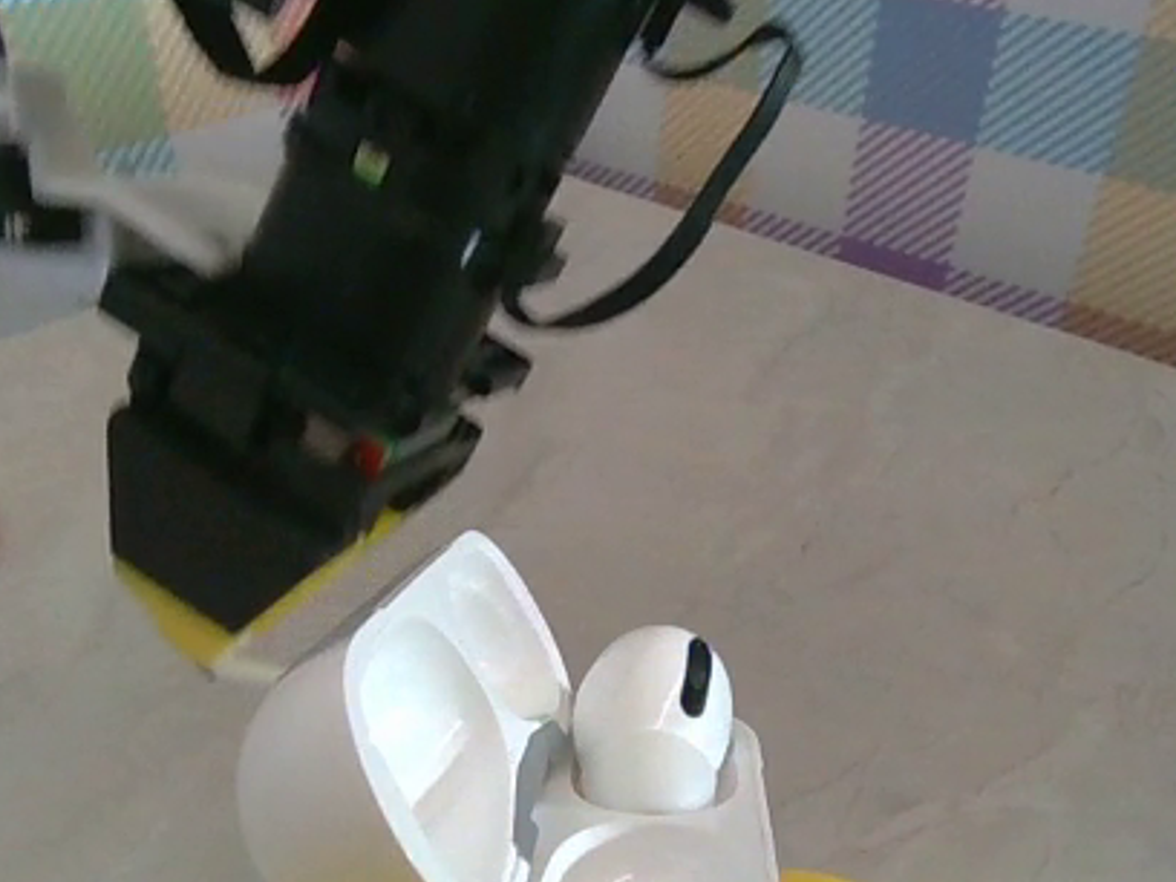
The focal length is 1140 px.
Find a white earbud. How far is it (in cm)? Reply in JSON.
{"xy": [652, 707], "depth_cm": 9.9}
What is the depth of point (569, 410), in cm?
60.9
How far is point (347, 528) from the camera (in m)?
0.250
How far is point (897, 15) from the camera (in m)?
0.770
